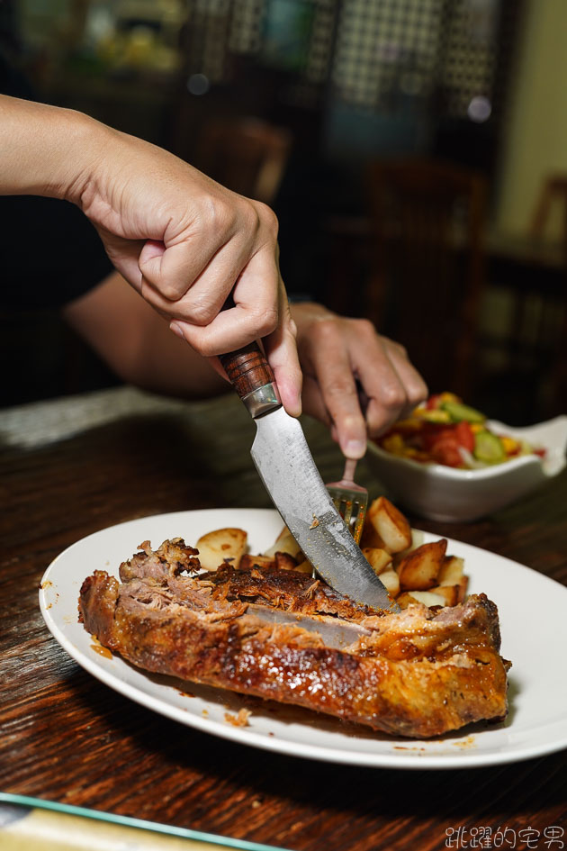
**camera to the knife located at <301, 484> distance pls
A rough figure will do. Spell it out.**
seventy-one centimetres

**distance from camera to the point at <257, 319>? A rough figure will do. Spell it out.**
seventy-one centimetres

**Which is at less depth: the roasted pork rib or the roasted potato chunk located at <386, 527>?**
the roasted pork rib

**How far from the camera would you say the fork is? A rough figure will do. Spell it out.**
eighty centimetres

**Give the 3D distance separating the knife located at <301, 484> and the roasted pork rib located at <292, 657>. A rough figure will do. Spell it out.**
eleven centimetres

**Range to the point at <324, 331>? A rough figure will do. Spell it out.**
ninety-three centimetres

